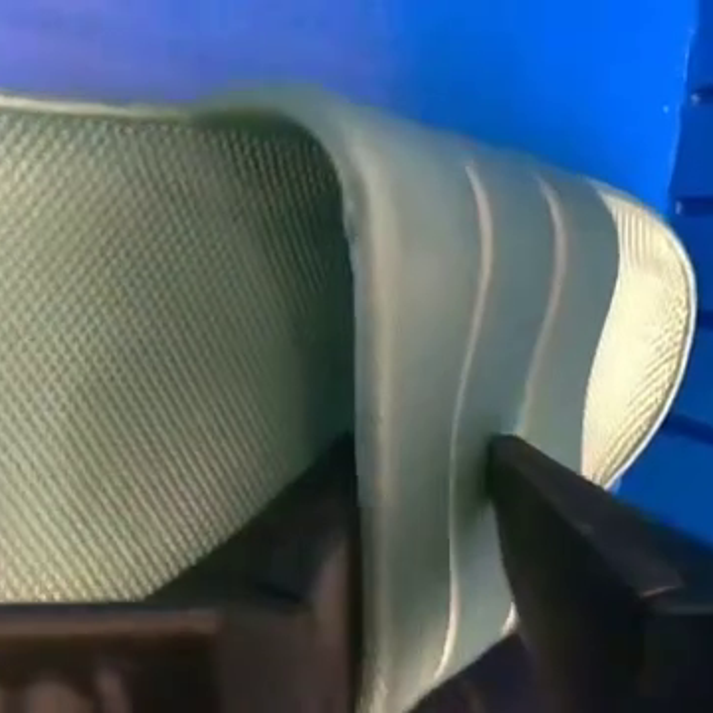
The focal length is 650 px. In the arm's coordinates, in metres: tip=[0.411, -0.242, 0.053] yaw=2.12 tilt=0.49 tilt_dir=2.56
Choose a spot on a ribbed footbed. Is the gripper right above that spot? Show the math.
Ribbed footbed: at (30, 339)
Where the gripper would land: (444, 463)
Gap right in the picture: about -0.060 m
Gap up in the picture: about 0.023 m
Picture right, in the arm's axes = (cos(yaw), sin(yaw)) = (cos(2.12), sin(2.12)) = (-0.522, 0.853)
Picture up, in the arm's axes = (-sin(yaw), cos(yaw)) = (-0.853, -0.522)
Move = gap right * picture right + gap up * picture up = -0.060 * (-0.522, 0.853) + 0.023 * (-0.853, -0.522) = (0.012, -0.063) m
Goal = tip + move = (0.411, -0.242) + (0.012, -0.063) = (0.423, -0.305) m
Distance to move = sqrt(0.012^2 + (-0.063)^2) = 0.064 m
Lined up (within 0.02 m)? 0.064 >= 0.02, so no
